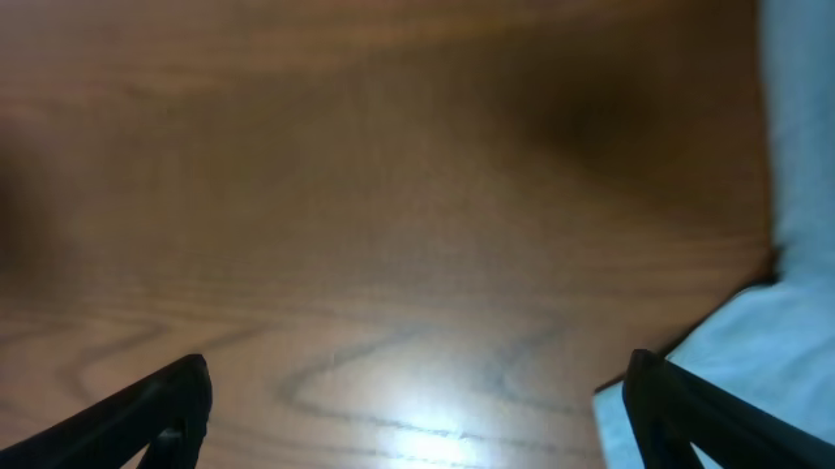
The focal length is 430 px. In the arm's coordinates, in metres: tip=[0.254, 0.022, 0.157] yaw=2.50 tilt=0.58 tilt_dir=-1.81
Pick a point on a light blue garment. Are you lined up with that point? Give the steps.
Light blue garment: at (761, 349)
Where the gripper would land: (482, 318)
Offset right in the picture: about 0.143 m
Offset up in the picture: about -0.012 m
Picture right, in the arm's axes = (cos(yaw), sin(yaw)) = (cos(2.50), sin(2.50)) = (-0.801, 0.598)
Picture up, in the arm's axes = (-sin(yaw), cos(yaw)) = (-0.598, -0.801)
Move = offset right * picture right + offset up * picture up = 0.143 * (-0.801, 0.598) + (-0.012) * (-0.598, -0.801) = (-0.107, 0.095) m
Target = tip + move = (0.254, 0.022) + (-0.107, 0.095) = (0.147, 0.117) m
Length of the move = sqrt((-0.107)^2 + 0.095^2) = 0.143 m
Lined up (within 0.02 m)? 0.143 >= 0.02, so no
